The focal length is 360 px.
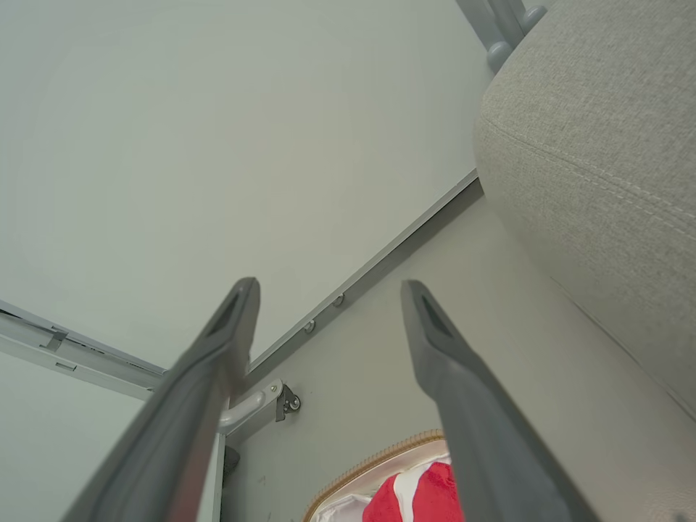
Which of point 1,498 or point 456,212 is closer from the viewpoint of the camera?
point 1,498

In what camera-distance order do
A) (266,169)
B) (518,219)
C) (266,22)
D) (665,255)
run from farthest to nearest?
(266,169) → (266,22) → (518,219) → (665,255)

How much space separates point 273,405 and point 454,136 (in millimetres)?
724

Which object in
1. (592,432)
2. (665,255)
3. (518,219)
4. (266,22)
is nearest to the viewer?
(665,255)

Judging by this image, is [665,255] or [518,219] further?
[518,219]

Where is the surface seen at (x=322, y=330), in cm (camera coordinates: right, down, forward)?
(-6.5, 17.6, 89.1)

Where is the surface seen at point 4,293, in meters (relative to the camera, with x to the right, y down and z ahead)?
(-0.677, 0.066, 0.628)

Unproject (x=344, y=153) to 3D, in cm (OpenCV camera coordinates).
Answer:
(-0.6, -18.8, 62.3)

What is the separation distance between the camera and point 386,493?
408 millimetres

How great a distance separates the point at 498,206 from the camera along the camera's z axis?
37.9 centimetres

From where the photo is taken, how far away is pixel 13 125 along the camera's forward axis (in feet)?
1.557

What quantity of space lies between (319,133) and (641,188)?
1.559ft

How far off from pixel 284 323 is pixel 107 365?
404 mm

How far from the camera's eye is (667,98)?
20.0cm

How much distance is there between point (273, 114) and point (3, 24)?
1.234 feet

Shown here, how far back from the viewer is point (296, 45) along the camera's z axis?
20.22 inches

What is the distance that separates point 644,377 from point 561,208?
30.0 cm

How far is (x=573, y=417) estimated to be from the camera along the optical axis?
451 millimetres

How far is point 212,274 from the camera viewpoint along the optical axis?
0.712 meters

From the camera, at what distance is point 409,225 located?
738mm

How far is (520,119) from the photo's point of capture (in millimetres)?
298

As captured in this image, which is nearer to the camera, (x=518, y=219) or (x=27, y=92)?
(x=518, y=219)

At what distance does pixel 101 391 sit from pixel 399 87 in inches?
31.18
